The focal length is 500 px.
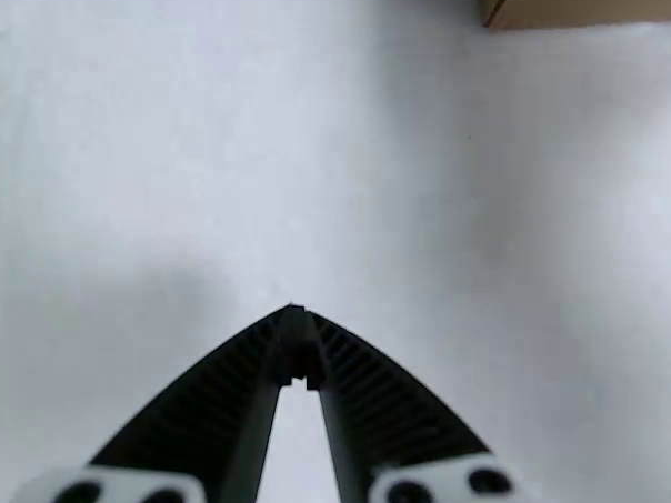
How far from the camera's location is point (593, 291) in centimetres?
17.8

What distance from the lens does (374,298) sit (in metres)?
0.175

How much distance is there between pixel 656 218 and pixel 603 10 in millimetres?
76

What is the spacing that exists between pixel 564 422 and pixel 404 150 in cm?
10.9

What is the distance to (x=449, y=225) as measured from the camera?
17.9 centimetres

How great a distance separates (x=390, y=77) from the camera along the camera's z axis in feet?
0.604

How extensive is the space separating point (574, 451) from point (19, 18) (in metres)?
0.249

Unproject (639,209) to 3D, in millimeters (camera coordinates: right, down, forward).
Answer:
(109, -15, 182)

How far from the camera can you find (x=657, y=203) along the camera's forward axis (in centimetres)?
18.3

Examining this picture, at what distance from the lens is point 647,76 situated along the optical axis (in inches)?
7.41

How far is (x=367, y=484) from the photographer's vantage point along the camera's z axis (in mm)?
80

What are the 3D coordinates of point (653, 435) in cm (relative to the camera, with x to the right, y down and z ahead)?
(10.9, 6.3, 17.4)

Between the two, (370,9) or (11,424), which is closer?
(11,424)

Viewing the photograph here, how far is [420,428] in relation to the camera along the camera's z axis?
0.091 meters

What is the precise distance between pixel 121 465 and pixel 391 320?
0.109m

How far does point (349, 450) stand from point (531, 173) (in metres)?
0.132

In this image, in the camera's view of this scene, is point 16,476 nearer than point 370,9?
Yes

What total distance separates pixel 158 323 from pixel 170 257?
0.023 meters

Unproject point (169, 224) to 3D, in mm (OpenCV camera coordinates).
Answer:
(-58, -9, 175)

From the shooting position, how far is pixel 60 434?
165 millimetres
